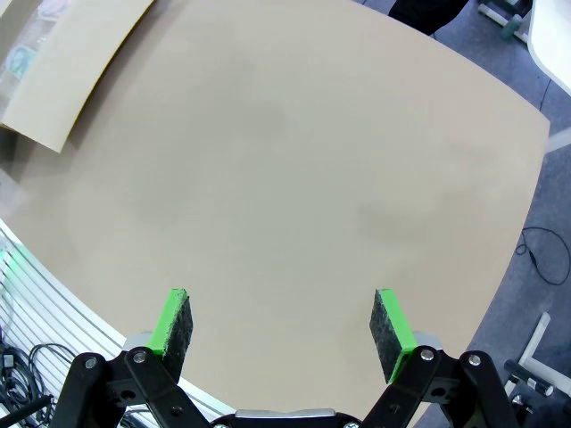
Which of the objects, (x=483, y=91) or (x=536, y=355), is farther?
(x=536, y=355)

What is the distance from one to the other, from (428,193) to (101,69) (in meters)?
0.507

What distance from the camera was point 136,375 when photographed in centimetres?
8.3

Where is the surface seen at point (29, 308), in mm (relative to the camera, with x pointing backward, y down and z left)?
(-571, 213, 609)

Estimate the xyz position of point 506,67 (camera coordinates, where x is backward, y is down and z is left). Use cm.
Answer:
(-121.4, -76.1, -110.0)

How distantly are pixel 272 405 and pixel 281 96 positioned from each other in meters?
0.409

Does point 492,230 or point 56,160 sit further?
point 56,160

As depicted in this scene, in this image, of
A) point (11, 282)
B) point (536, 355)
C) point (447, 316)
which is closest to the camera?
point (447, 316)

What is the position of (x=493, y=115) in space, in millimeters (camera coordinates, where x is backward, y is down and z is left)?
(-380, -150, -299)

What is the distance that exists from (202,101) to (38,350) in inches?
27.26

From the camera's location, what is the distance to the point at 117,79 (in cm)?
42.7

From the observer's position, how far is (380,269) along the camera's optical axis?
381mm

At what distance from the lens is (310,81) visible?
15.86 inches

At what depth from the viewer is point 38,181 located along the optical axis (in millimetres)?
432

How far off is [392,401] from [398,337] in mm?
31

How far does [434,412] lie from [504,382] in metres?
0.370

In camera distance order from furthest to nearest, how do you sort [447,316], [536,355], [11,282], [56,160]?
[536,355] > [11,282] > [56,160] > [447,316]

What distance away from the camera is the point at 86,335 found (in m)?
0.558

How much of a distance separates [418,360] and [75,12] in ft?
2.078

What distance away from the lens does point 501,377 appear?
1.135 metres

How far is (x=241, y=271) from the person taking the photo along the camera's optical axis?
394 mm

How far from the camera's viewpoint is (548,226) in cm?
117.2

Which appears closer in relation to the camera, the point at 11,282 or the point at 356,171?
the point at 356,171
